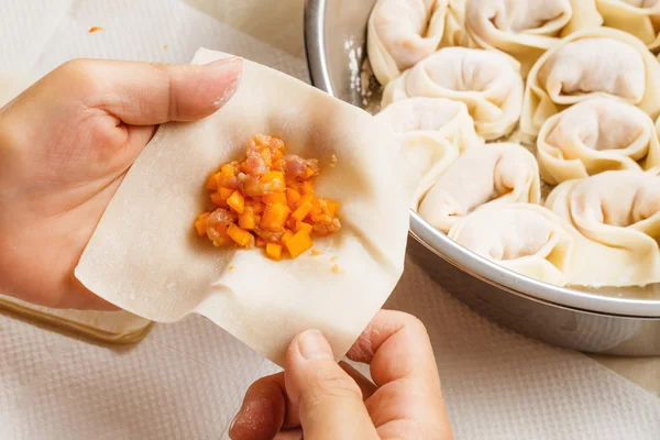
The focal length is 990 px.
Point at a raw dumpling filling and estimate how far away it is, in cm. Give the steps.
Position in the image: (267, 202)
Opposite edges: (210, 199), (338, 205)
Apparent size = √((338 - 210)² + (205 - 199)²) = 128 px
Actual size ≈ 4.3 cm
Depth = focal length × actual size / apparent size = 990 × 4.3 / 128 = 33.3 cm
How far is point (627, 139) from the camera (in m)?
0.435
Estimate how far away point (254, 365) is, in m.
0.422
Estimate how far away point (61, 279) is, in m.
0.360
